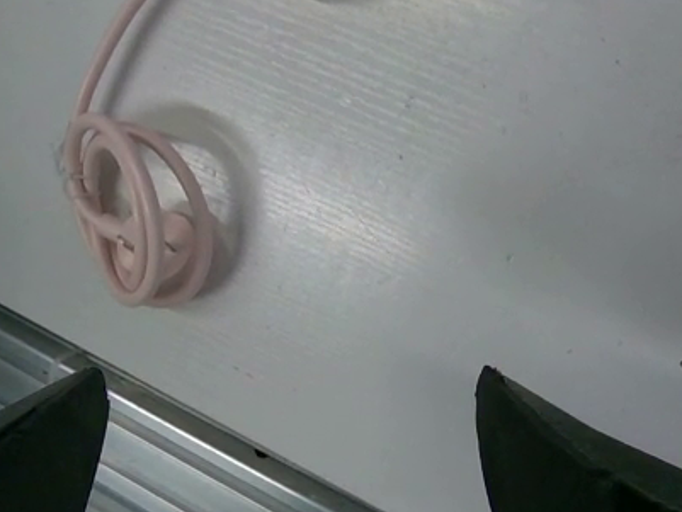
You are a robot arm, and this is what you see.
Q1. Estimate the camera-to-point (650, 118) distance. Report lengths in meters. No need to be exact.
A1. 0.25

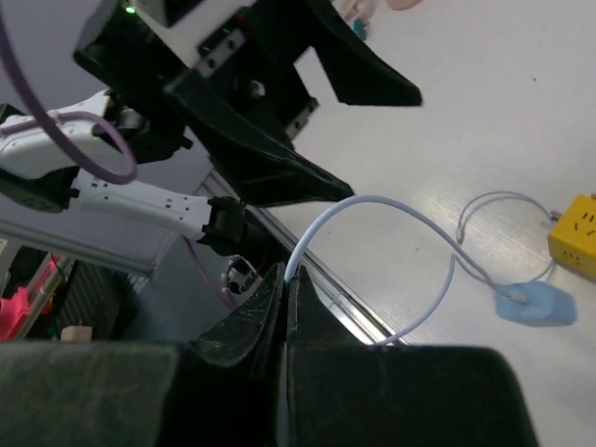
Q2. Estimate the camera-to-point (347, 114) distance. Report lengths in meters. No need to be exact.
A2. 0.73

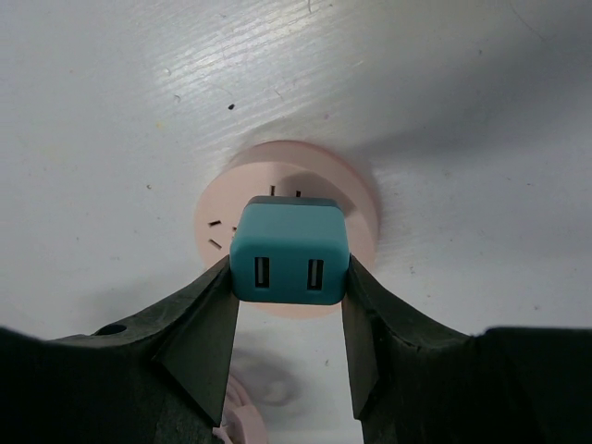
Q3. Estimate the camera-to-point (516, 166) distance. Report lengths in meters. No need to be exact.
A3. 0.17

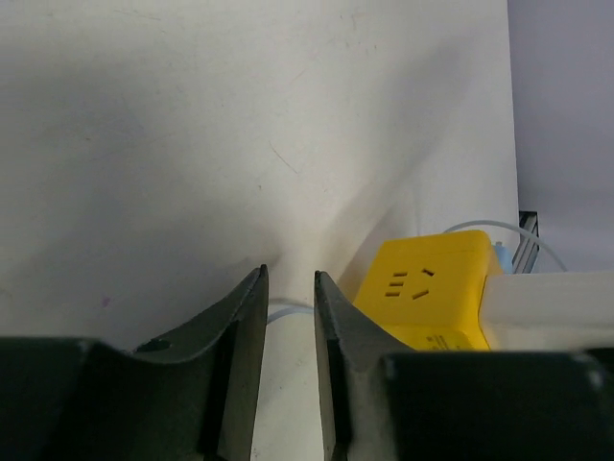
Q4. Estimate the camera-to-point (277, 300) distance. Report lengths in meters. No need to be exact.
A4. 0.17

